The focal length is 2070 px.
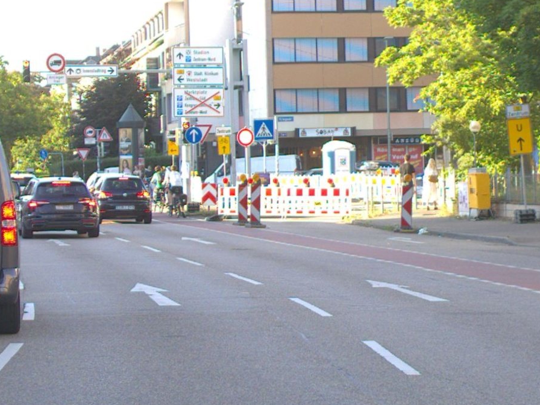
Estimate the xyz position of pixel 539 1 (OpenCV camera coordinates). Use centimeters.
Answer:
(630, -466, 4821)

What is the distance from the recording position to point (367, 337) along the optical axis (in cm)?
1847

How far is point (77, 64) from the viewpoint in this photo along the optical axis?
76.4m

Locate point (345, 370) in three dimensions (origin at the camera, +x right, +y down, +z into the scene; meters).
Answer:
(0.56, 1.25, 15.46)

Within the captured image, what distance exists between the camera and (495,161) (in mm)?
63595

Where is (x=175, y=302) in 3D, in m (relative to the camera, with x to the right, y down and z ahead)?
(-1.06, 1.13, 23.33)

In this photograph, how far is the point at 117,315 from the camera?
70.1 ft

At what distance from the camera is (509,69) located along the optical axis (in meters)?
56.4

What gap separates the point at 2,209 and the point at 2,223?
13 centimetres

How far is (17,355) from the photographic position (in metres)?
16.7

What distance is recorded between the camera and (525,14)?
159 ft

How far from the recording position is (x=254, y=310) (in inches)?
871

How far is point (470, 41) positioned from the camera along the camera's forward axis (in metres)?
55.9
